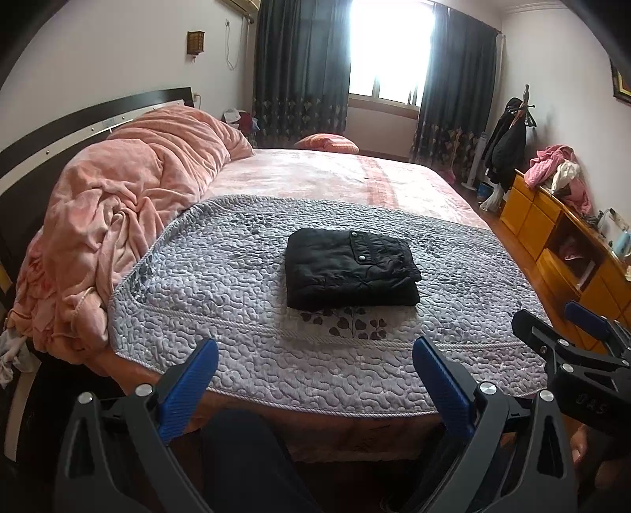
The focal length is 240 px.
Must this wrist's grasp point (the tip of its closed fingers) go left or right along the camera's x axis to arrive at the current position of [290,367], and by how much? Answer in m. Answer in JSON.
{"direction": "left", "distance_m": 0.047}

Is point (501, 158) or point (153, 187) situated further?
point (501, 158)

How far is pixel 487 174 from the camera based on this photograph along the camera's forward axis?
2.367 m

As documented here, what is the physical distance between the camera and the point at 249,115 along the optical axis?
92.51 inches

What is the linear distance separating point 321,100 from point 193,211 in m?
2.899

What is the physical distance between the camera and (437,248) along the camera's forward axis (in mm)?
826

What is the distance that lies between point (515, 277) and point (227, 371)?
3.454ft

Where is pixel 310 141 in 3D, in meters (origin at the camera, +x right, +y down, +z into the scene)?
(-0.037, -1.233, 2.118)

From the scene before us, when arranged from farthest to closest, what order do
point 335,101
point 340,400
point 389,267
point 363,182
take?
point 335,101
point 363,182
point 389,267
point 340,400

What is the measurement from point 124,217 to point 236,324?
1.447 ft

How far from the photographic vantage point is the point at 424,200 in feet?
3.858

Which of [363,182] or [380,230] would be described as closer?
[380,230]

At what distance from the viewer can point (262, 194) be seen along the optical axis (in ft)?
3.534

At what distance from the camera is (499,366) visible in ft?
1.476

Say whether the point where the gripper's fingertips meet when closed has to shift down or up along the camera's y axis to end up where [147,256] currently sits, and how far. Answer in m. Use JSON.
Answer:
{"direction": "up", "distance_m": 0.069}

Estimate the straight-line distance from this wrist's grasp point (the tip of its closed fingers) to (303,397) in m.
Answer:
0.343

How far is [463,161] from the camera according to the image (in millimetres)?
3023

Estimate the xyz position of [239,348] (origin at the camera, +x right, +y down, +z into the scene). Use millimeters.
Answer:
(-156, 168, 472)

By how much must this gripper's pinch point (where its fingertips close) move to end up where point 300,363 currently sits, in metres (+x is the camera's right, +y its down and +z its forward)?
(-0.027, 0.156, 0.329)

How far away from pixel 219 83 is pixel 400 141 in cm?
259.8

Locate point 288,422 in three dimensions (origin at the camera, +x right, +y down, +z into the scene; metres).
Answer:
(-0.047, 0.284, 0.379)

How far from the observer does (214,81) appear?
177.2 cm

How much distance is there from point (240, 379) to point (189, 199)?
653 mm

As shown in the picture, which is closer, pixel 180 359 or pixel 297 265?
pixel 180 359

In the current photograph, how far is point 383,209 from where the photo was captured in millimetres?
1032

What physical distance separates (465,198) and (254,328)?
10.866 ft

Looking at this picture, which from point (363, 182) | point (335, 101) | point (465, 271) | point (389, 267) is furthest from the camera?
point (335, 101)
